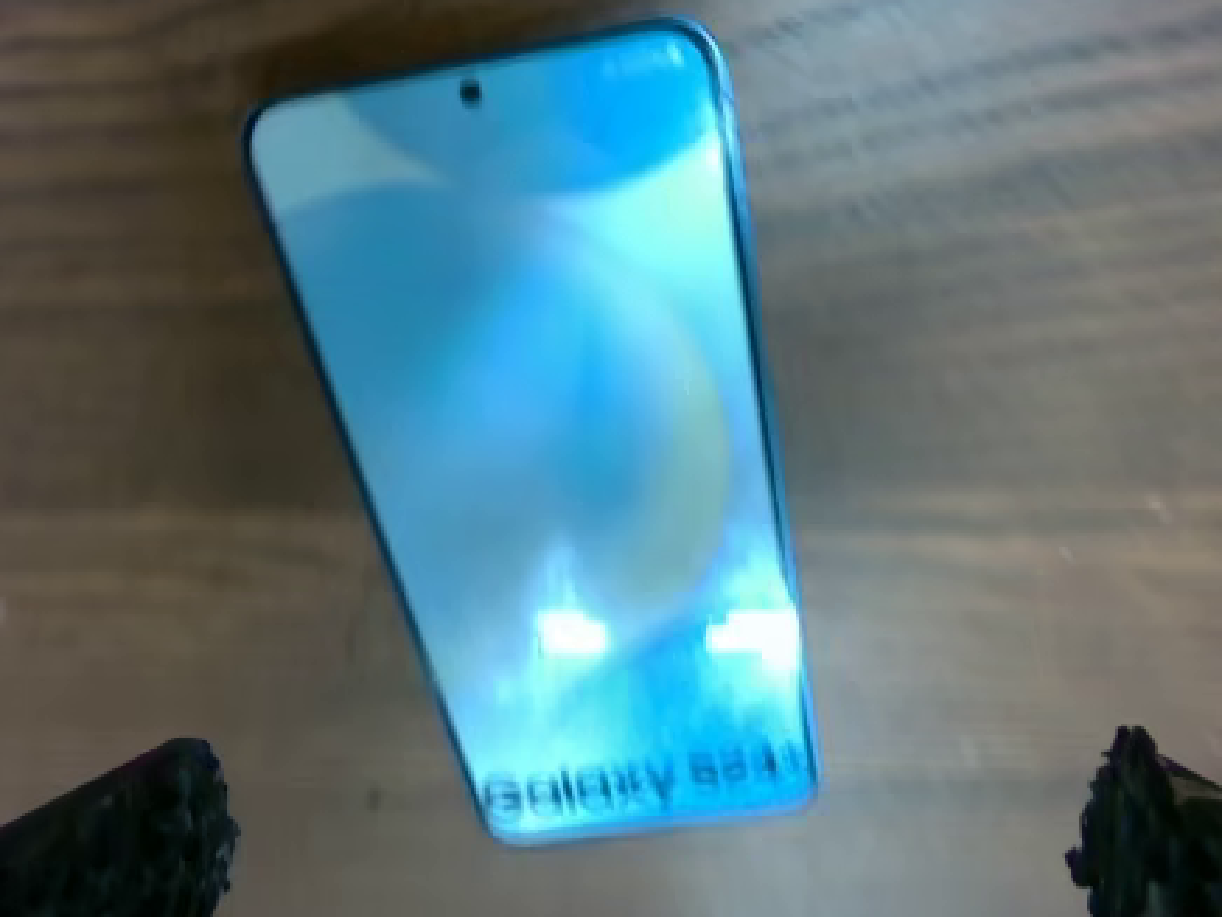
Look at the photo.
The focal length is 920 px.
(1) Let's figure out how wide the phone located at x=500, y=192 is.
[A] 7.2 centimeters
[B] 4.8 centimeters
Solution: [A] 7.2 centimeters
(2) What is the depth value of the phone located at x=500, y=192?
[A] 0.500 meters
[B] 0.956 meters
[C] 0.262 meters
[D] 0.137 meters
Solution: [D] 0.137 meters
